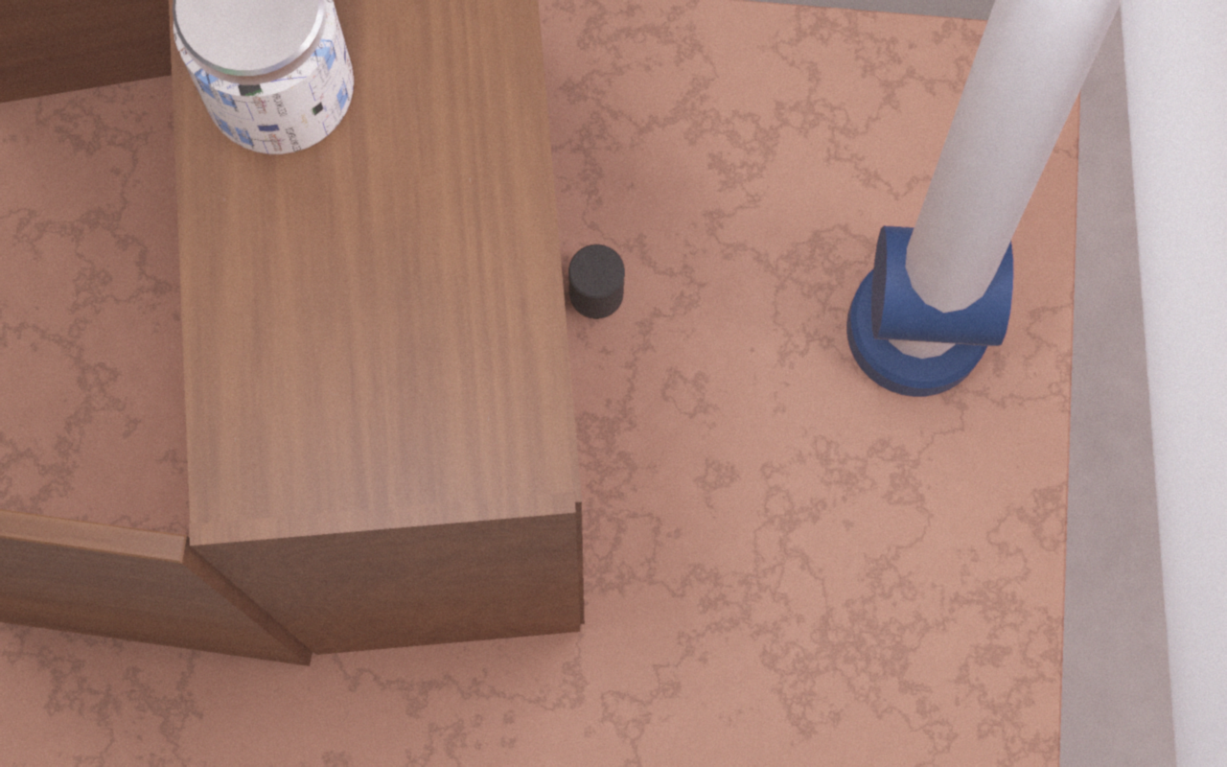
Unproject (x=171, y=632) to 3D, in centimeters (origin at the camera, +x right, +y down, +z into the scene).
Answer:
(-29.3, 16.5, 137.0)

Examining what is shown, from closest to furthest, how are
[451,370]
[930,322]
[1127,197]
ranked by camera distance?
[451,370]
[930,322]
[1127,197]

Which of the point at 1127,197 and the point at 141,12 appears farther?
the point at 1127,197

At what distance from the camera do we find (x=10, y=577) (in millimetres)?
1184

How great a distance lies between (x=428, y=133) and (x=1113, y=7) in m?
0.355

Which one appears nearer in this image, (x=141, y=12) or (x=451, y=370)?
(x=451, y=370)

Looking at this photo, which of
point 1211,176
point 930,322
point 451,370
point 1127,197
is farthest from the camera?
point 1127,197

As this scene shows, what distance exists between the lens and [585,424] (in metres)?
1.522

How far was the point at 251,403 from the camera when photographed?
1.030 metres

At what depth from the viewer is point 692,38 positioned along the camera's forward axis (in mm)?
1596

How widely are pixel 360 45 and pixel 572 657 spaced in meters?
0.559

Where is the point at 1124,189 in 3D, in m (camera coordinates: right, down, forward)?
(0.618, -0.235, 2.497)

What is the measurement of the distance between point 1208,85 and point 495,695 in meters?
0.777

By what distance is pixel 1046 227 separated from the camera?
61.50 inches

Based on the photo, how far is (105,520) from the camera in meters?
1.501

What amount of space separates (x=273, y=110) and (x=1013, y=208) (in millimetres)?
482

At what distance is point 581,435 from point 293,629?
0.935 feet

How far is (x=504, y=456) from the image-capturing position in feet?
3.364

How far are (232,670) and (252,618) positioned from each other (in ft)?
0.877

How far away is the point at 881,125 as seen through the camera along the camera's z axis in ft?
5.185

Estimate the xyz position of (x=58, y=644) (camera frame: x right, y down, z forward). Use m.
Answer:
(-0.397, 0.187, 1.479)

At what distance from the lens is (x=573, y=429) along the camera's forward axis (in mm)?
1029
